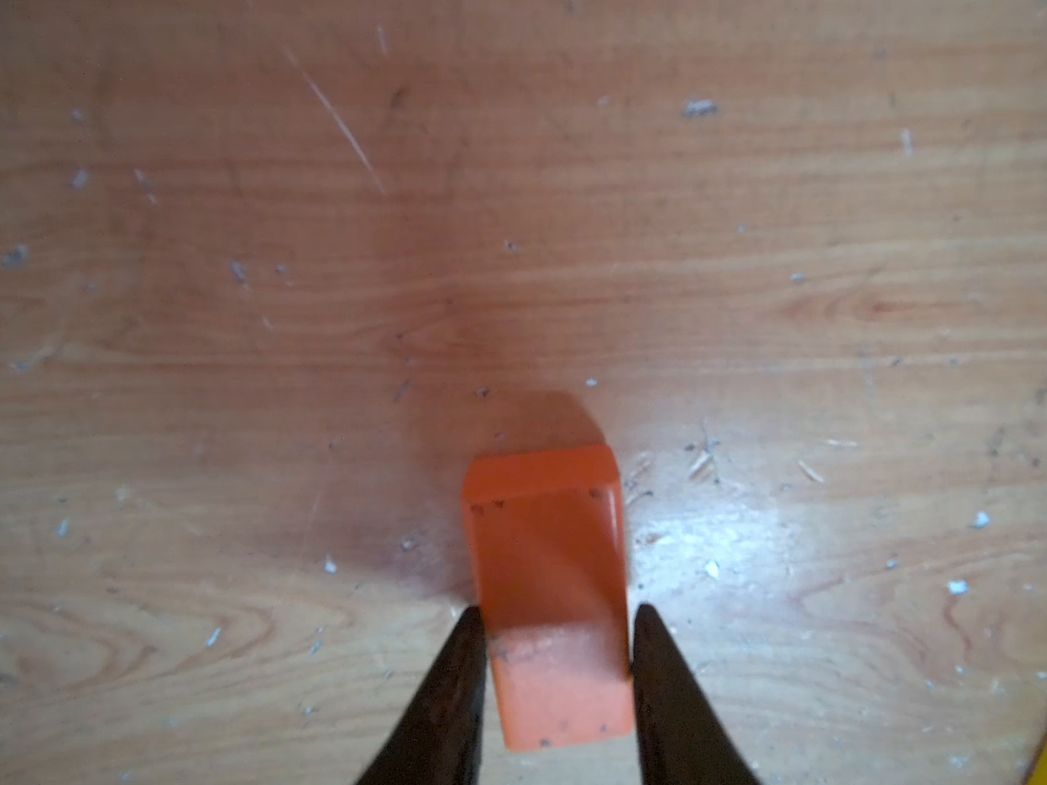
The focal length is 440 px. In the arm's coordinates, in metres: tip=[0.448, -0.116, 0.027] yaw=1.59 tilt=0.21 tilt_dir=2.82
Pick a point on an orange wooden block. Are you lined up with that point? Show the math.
Orange wooden block: pixel (546, 543)
Going straight down, the gripper lands at: (560, 627)
Error right in the picture ≈ -0.003 m
Error up in the picture ≈ 0.025 m
Picture right, in the arm's axes = (cos(yaw), sin(yaw)) = (cos(1.59), sin(1.59)) = (-0.019, 1.000)
Picture up, in the arm's axes = (-sin(yaw), cos(yaw)) = (-1.000, -0.019)
Move = error right × picture right + error up × picture up = -0.003 × (-0.019, 1.000) + 0.025 × (-1.000, -0.019) = (-0.025, -0.003) m
New position = tip + move = (0.448, -0.116) + (-0.025, -0.003) = (0.423, -0.119) m
Distance to move = √((-0.025)² + (-0.003)²) = 0.025 m
Lined up (within 0.02 m)? 0.025 ≥ 0.02, so no
